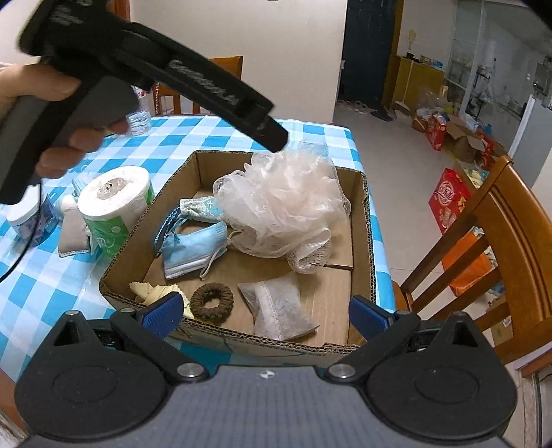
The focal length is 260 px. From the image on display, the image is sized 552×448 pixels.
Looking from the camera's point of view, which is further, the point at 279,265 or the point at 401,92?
the point at 401,92

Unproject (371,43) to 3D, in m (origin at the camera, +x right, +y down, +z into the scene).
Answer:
(1.445, -2.690, 2.611)

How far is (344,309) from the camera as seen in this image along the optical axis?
26.2cm

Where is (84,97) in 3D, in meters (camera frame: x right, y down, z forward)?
(-0.099, -0.076, 0.097)

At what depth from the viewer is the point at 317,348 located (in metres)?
0.184

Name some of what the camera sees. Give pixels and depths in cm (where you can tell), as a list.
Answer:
- small jar (25,220)
- blue face mask (193,246): 27.3 cm
- desk (48,286)
- brown scrunchie (212,302): 26.5 cm
- toilet roll (115,203): 24.6 cm
- shallow cardboard box (363,214): 28.7 cm

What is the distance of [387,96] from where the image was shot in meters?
2.962

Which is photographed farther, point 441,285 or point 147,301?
point 441,285

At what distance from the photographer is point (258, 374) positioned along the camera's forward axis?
0.198 ft

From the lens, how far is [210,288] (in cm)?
26.2

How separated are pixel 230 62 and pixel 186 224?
771mm

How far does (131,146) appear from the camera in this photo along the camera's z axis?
0.536m

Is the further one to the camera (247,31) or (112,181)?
(247,31)

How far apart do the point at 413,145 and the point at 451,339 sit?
9.316 feet

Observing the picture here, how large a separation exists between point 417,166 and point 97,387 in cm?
245.0

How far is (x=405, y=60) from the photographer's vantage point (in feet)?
7.858

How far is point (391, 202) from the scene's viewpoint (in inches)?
62.85

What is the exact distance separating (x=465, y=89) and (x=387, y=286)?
3728mm
